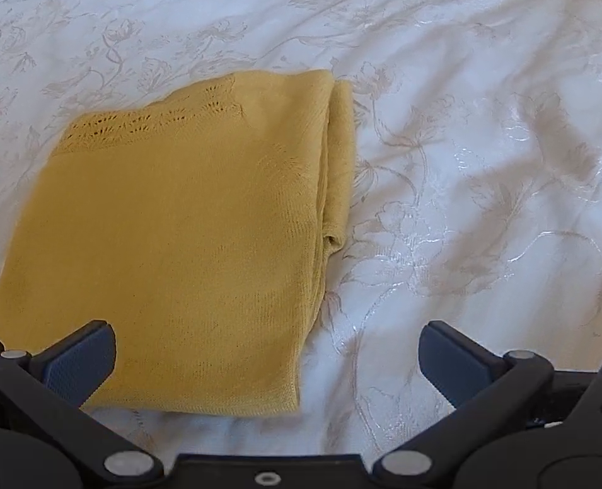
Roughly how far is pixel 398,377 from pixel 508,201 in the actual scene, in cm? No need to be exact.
Around 14 cm.

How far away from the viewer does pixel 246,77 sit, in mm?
The depth is 349 mm.

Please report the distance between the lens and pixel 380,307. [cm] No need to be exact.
Approximately 25 cm.

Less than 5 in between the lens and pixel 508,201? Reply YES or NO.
NO.

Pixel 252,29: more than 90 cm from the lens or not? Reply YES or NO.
NO.

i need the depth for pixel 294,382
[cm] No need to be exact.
That's 21 cm.

